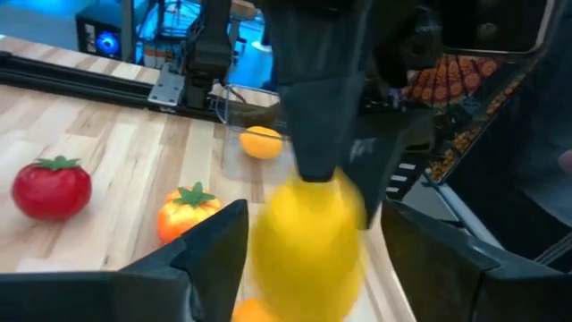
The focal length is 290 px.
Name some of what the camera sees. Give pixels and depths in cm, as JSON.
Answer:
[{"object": "red tomato", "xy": [52, 188], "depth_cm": 29.9}, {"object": "lemon", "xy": [307, 241], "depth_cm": 10.7}]

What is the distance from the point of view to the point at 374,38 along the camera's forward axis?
0.372ft

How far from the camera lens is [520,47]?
13.6cm

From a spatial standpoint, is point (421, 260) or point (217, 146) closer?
point (421, 260)

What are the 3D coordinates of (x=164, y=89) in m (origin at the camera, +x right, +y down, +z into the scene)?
(-0.252, -0.151, 0.585)

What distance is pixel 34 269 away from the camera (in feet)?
0.932

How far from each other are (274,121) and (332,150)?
53.7 cm

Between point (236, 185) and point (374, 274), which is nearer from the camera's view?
point (374, 274)

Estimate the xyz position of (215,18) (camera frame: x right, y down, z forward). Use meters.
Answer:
(-0.120, -0.240, 0.473)

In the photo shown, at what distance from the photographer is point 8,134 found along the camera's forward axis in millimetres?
403

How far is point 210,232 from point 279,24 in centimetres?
7.9

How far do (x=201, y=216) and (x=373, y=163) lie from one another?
0.229 m

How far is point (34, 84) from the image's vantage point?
0.493 m

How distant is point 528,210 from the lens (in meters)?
1.861

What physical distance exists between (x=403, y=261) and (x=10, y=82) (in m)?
0.663

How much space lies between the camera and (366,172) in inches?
5.97

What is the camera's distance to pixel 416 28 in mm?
140
